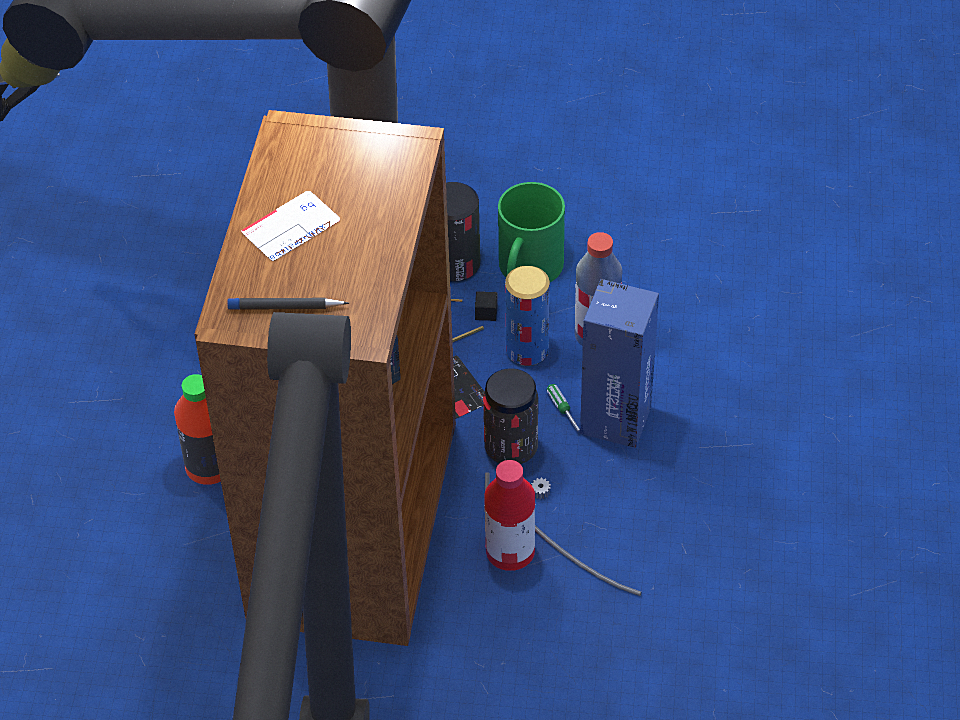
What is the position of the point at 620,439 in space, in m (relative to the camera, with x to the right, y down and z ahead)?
(0.168, 0.095, 2.676)

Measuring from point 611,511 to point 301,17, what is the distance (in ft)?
2.24

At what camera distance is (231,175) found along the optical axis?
2979 mm

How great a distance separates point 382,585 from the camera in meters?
2.42

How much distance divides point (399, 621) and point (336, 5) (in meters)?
0.68

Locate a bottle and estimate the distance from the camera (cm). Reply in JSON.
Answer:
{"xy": [196, 432], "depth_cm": 257.7}

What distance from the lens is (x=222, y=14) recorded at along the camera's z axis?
2.46 meters

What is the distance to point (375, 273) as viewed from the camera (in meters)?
2.19

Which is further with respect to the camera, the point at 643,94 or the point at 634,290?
the point at 643,94

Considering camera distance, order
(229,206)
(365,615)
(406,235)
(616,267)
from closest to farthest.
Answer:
(406,235)
(365,615)
(616,267)
(229,206)

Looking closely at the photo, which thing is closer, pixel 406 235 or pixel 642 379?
pixel 406 235

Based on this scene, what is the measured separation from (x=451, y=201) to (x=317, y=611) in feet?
2.52

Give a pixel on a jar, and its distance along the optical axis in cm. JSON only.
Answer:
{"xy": [510, 416], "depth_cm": 258.9}

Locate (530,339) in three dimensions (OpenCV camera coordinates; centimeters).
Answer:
(6.1, -2.5, 271.9)

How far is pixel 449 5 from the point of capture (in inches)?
125.40

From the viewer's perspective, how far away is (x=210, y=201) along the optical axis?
9.676 ft

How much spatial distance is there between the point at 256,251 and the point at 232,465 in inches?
9.12

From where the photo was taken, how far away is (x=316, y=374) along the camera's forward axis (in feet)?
6.37

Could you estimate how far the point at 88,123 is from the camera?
304.6cm
